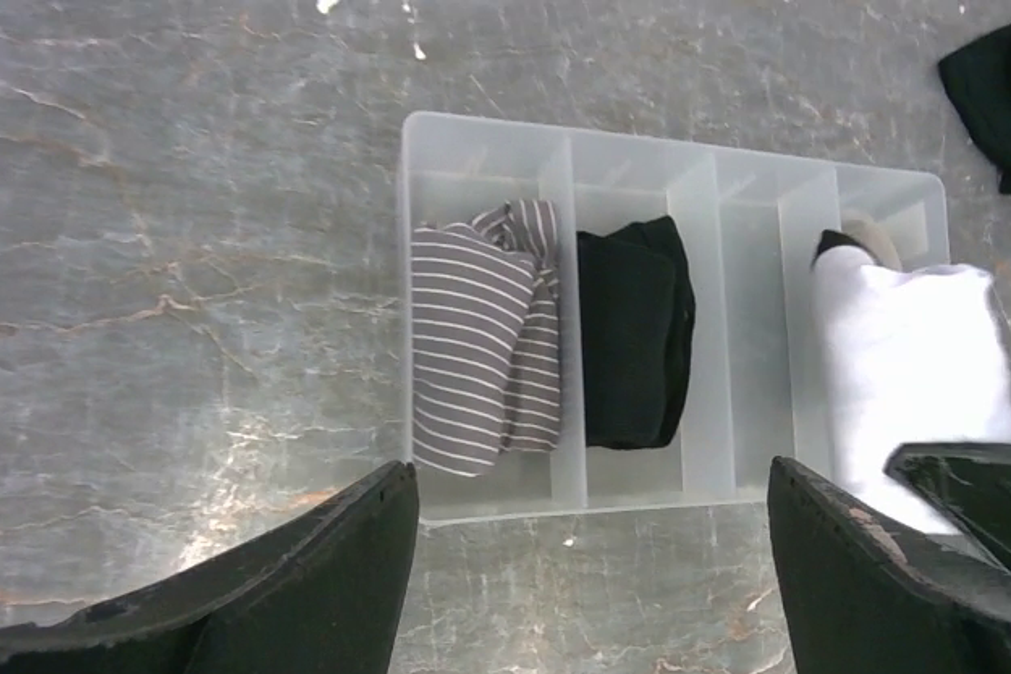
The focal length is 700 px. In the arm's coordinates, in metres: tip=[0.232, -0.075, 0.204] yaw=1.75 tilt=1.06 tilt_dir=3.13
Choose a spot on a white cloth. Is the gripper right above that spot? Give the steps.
White cloth: pixel (914, 359)
Going straight down, the gripper lands at: (457, 485)
Error right in the picture ≈ 0.136 m
Error up in the picture ≈ 0.042 m
Picture right, in the arm's axes = (cos(yaw), sin(yaw)) = (cos(1.75), sin(1.75)) = (-0.178, 0.984)
Picture up, in the arm's axes = (-sin(yaw), cos(yaw)) = (-0.984, -0.178)
Move = error right × picture right + error up × picture up = 0.136 × (-0.178, 0.984) + 0.042 × (-0.984, -0.178) = (-0.066, 0.126) m
Goal = tip + move = (0.232, -0.075) + (-0.066, 0.126) = (0.166, 0.051) m
Length of the move = √((-0.066)² + 0.126²) = 0.142 m
Lined up (within 0.02 m)? 0.142 ≥ 0.02, so no
